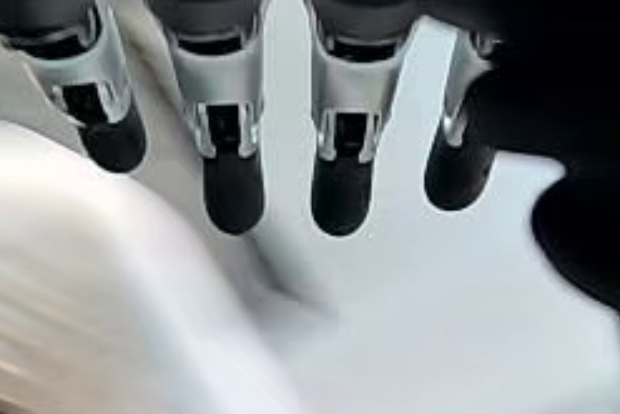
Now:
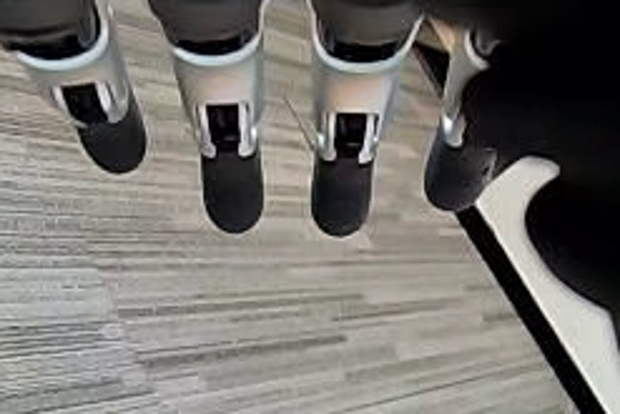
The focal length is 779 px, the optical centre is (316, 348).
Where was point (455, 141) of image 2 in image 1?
on the gripper
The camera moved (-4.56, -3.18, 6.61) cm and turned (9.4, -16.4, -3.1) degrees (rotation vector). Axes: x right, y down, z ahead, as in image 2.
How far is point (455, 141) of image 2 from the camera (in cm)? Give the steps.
In image 1: it moves with the camera, so can't triangulate
Depth ≈ 15.6 cm
